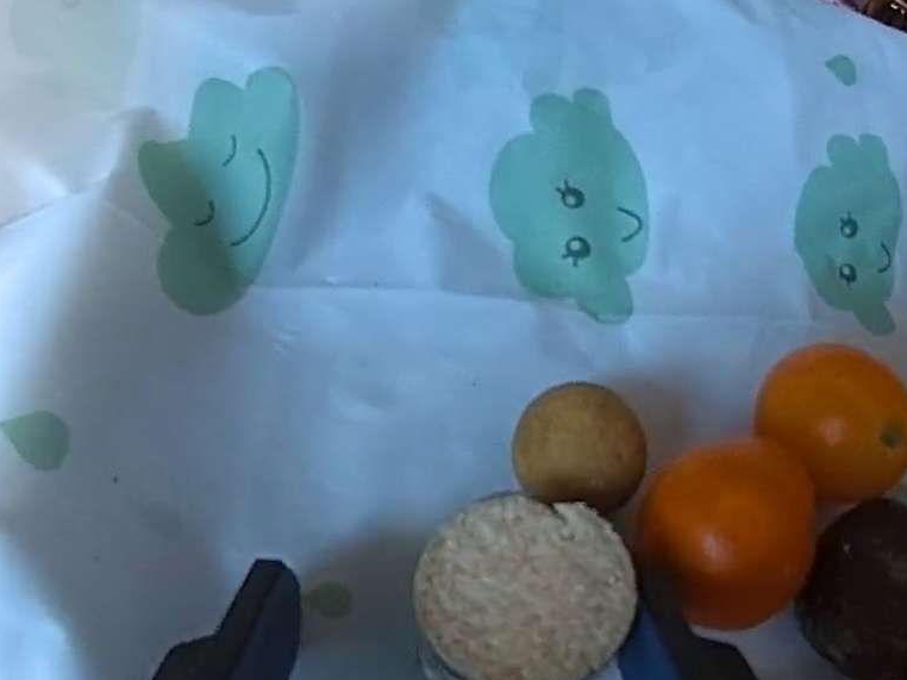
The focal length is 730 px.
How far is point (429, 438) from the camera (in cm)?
15.2
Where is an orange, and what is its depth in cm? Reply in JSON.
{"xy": [726, 528], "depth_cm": 11.3}
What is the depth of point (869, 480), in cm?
12.9
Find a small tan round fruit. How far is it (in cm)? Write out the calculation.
Position in the image: (581, 436)
Endpoints: (515, 432), (647, 457)
Apparent size = sqrt((647 - 515)**2 + (457 - 432)**2) = 134 px
Actual size ~ 2.6 cm
Distance = focal length * actual size / apparent size = 730 * 2.6 / 134 = 14.2 cm
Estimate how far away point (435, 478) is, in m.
0.15
